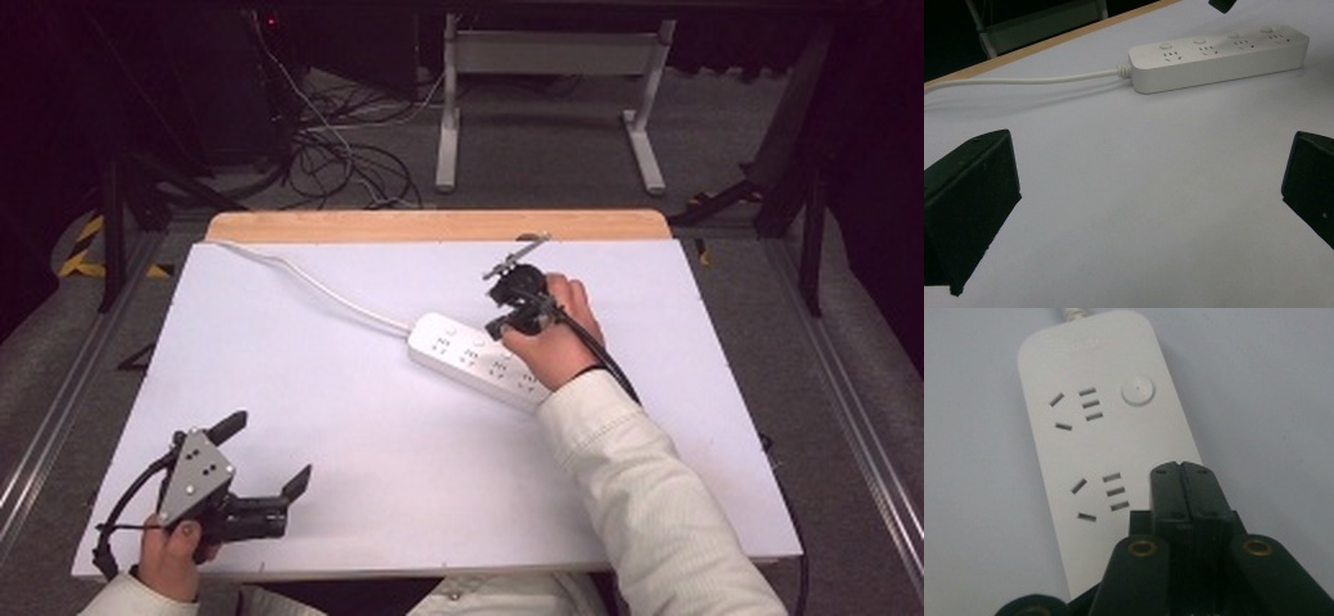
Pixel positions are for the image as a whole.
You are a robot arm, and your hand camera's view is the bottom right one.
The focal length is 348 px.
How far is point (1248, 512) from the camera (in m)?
0.171
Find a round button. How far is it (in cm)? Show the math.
Pixel: (1137, 389)
Opposite edges: (1122, 389), (1154, 389)
Size in the image = 1154 - 1122 = 32 px
Real size: about 1.4 cm
Distance from the camera = focal length * real size / size in the image = 348 * 1.4 / 32 = 15.2 cm
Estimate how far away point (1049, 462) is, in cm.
14.8
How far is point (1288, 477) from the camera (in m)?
0.176
